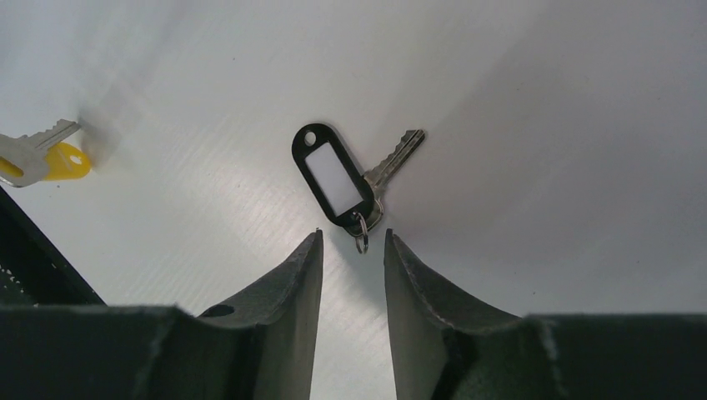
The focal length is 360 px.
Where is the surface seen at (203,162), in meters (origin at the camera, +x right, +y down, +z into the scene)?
(-0.075, -0.019, 0.177)

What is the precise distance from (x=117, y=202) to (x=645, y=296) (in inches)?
9.78

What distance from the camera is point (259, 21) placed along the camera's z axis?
163 mm

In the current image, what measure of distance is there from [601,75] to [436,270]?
0.10 meters

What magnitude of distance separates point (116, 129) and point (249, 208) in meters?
0.09

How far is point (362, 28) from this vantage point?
152 millimetres

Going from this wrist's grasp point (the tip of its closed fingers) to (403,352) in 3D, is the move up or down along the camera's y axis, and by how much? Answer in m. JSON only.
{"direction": "down", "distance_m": 0.021}

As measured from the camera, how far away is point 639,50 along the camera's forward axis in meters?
0.13

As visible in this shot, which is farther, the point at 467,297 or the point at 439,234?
the point at 439,234

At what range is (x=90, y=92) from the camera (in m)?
0.19

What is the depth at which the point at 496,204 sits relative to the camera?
0.478 feet

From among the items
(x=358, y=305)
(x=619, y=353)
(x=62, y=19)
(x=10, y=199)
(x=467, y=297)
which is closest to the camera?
(x=619, y=353)

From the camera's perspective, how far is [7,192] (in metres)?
0.21

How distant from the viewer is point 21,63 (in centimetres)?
19.9

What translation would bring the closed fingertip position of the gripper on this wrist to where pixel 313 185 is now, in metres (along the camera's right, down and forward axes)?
(-0.018, -0.023, 0.013)

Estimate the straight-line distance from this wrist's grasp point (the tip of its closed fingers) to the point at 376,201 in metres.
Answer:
0.02

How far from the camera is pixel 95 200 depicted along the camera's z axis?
0.641 feet

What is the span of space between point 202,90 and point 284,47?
0.05 meters

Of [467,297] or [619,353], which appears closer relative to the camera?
[619,353]

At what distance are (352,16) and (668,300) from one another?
0.550ft

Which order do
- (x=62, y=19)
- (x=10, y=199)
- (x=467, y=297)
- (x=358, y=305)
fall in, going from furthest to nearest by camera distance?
(x=10, y=199)
(x=62, y=19)
(x=358, y=305)
(x=467, y=297)

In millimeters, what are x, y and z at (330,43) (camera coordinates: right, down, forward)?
(-11, -68, 156)

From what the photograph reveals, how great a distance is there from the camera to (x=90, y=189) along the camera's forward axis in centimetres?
19.6

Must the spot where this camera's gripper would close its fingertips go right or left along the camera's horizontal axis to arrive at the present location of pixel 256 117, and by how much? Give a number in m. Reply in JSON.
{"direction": "left", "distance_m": 0.045}

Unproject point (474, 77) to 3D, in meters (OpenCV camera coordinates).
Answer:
(0.047, -0.049, 0.143)

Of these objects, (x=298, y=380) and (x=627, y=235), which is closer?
(x=298, y=380)

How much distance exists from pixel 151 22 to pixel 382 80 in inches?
4.77
